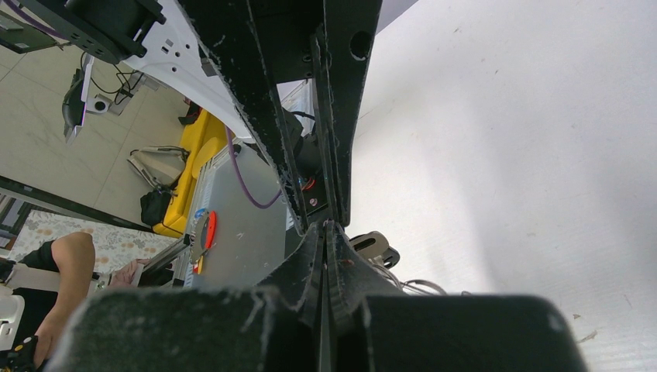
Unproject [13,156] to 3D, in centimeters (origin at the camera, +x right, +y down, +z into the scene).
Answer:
(-209.6, -21.3, 220.5)

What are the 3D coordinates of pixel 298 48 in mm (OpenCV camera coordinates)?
(-10, -48, 114)

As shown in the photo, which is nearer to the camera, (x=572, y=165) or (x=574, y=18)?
(x=572, y=165)

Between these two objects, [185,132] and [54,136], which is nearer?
[54,136]

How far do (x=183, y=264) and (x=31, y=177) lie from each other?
2.172 m

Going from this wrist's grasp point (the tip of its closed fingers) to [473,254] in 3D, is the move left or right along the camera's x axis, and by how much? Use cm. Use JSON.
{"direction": "right", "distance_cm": 15.4}

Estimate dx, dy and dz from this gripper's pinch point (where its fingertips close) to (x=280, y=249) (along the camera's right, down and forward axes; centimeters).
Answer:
(-8.5, 9.1, 44.6)

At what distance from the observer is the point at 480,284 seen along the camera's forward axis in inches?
13.08

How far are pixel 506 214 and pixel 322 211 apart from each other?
0.273 metres

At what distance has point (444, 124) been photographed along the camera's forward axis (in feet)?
1.499

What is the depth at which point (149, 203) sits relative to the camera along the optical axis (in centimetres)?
258.0

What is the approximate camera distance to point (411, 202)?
0.437m

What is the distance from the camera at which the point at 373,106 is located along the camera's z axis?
1.924 ft

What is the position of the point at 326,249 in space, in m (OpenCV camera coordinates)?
(-0.001, 0.020, 0.109)

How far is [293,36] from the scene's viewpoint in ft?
0.365

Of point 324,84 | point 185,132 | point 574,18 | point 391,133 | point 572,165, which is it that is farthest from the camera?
point 185,132

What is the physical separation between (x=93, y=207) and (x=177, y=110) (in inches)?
45.84

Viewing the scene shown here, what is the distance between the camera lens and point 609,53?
13.56 inches

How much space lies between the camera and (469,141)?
41.7 cm

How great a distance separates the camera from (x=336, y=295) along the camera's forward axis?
0.072 m

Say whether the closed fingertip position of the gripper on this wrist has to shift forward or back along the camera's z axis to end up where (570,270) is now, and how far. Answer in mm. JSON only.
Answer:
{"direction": "forward", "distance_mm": 136}

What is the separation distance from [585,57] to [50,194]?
2.948 m

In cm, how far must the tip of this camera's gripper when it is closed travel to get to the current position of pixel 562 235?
26.4

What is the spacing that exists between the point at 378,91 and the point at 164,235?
96.30 inches

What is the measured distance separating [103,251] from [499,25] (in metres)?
2.608

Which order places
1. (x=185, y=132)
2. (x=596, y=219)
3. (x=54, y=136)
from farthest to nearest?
(x=185, y=132) > (x=54, y=136) > (x=596, y=219)

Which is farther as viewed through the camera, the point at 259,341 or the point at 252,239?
the point at 252,239
